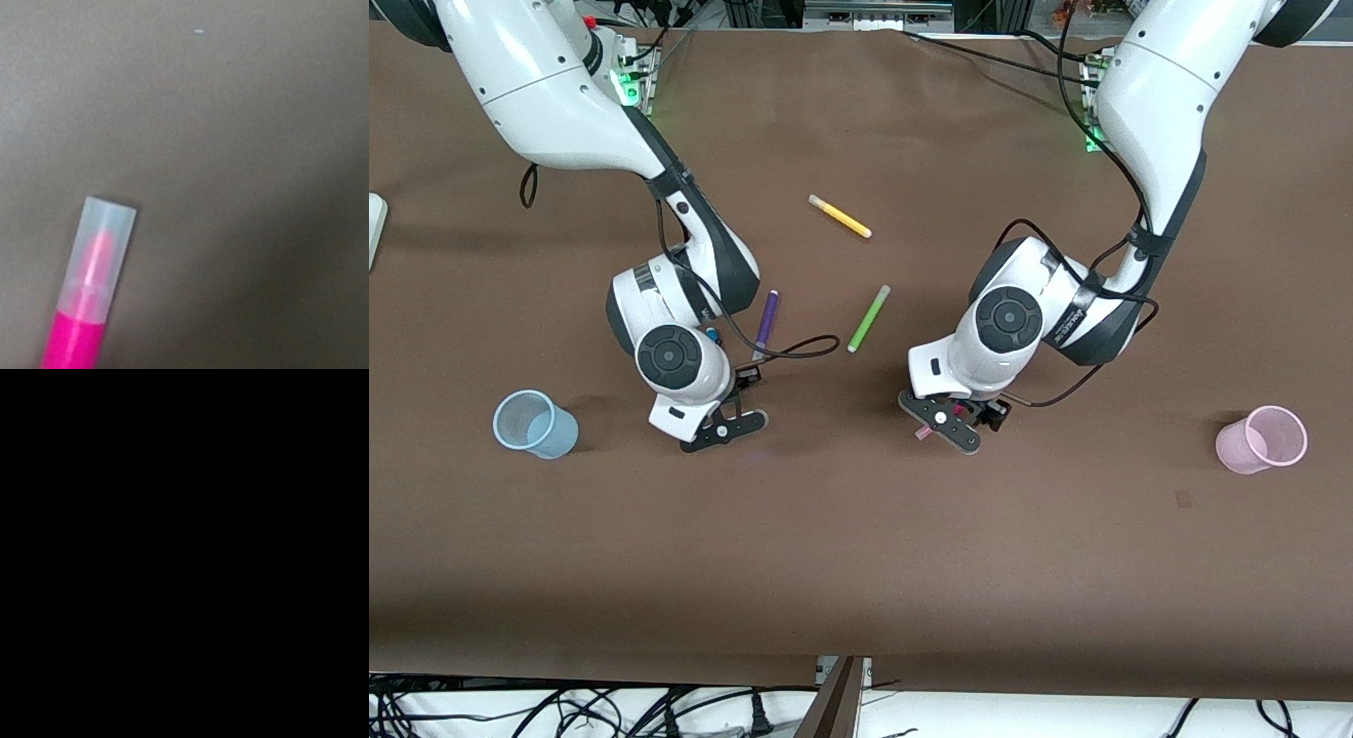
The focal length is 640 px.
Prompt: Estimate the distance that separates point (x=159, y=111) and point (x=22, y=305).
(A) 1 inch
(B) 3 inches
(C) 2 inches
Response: (B) 3 inches

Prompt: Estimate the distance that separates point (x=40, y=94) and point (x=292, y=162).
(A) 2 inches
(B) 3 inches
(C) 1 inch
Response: (B) 3 inches

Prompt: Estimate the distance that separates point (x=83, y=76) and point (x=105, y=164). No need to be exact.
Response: 1 inch.

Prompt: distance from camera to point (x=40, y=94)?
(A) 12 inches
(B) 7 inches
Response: (B) 7 inches

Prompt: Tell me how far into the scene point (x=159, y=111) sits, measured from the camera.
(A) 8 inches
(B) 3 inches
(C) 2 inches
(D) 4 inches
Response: (A) 8 inches

